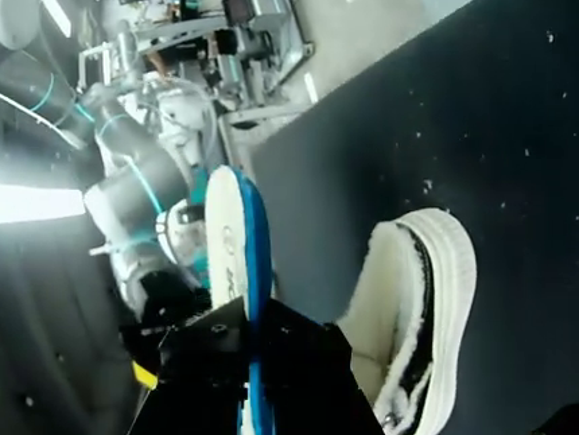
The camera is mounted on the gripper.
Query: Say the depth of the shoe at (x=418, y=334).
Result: Approximately 6.2 in
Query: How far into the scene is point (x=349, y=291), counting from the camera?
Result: Approximately 14.7 in
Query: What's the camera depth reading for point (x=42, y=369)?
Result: Approximately 73.9 in
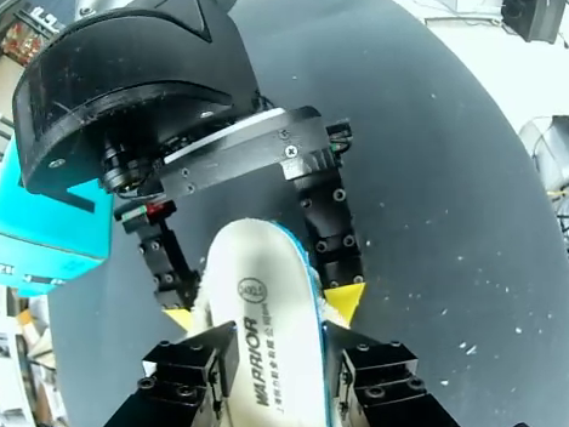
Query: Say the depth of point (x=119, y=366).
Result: Approximately 7.2 in
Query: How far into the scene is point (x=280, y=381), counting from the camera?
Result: Approximately 3.8 in
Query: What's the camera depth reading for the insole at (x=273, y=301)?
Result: Approximately 4.3 in
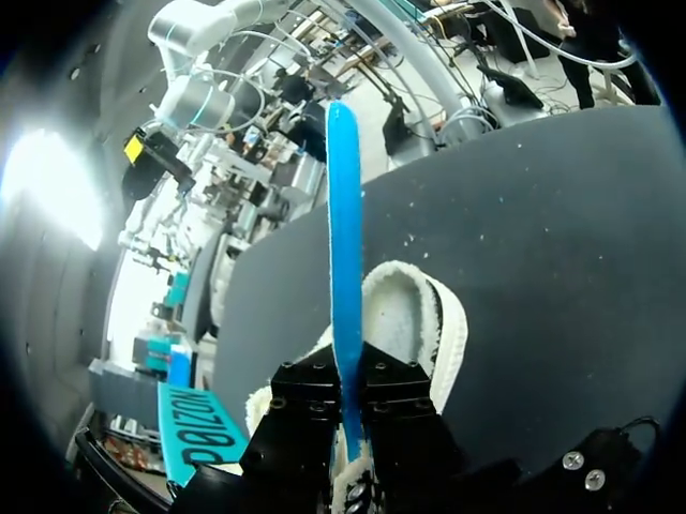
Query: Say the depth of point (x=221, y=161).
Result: Approximately 67.8 in
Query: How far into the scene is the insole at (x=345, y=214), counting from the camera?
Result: Approximately 2.8 in
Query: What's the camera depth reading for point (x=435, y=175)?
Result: Approximately 8.0 in
